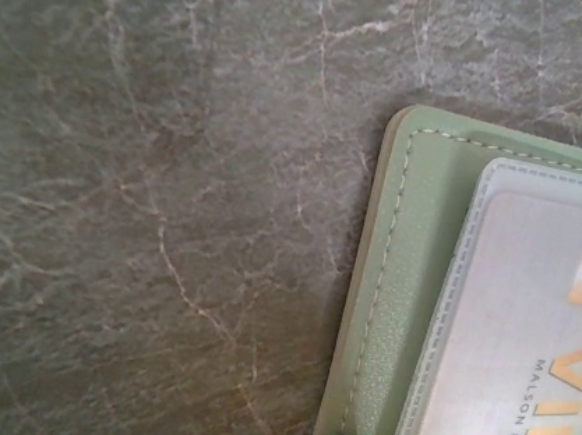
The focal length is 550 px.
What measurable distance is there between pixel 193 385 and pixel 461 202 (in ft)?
0.163

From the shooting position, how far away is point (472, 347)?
90 millimetres

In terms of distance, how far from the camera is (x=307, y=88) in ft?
0.251

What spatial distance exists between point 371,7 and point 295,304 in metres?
0.044

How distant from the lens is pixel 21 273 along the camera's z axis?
0.071m

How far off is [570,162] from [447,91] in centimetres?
2.7

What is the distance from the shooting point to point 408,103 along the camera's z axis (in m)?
0.082

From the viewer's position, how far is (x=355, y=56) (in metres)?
0.077

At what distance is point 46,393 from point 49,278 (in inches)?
0.65

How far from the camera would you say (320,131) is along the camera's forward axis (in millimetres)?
78

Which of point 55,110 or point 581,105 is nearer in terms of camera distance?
point 55,110

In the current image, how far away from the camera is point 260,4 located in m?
0.072

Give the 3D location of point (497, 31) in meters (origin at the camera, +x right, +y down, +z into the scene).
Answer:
(0.031, -0.028, 0.083)

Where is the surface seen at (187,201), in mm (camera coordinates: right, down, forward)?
(-14, -2, 75)

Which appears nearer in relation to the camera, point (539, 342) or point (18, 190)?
point (18, 190)

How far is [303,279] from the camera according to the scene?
0.272 feet

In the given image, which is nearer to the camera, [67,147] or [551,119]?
[67,147]

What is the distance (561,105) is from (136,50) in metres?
0.067

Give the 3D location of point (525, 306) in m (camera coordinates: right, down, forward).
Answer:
(0.041, 0.015, 0.091)

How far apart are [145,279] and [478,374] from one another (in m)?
0.058

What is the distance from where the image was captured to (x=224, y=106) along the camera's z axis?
2.90 inches
